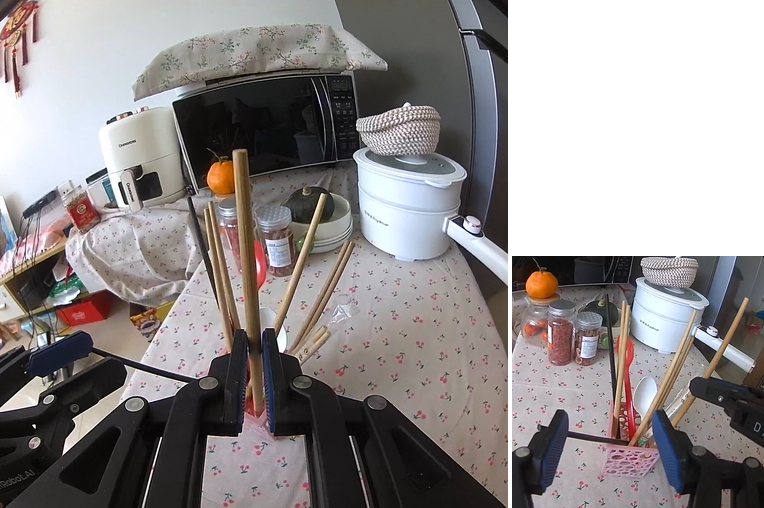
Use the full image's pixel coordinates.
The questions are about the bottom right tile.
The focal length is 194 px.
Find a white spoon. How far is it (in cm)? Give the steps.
Position in the image: (646, 393)
Edge pixels: (636, 410), (652, 377)
Size in pixels = √((652 − 636)² + (410 − 377)²) = 37 px
Real size ≈ 5.0 cm
Distance = focal length × real size / size in pixels = 194 × 5.0 / 37 = 26.2 cm
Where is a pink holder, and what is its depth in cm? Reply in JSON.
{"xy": [629, 459], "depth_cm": 22.6}
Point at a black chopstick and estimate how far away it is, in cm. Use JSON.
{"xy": [593, 437], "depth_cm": 17.2}
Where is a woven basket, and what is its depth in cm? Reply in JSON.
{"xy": [669, 270], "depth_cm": 46.3}
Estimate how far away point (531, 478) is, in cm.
6.5
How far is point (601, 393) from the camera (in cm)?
40.3
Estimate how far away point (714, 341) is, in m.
0.48
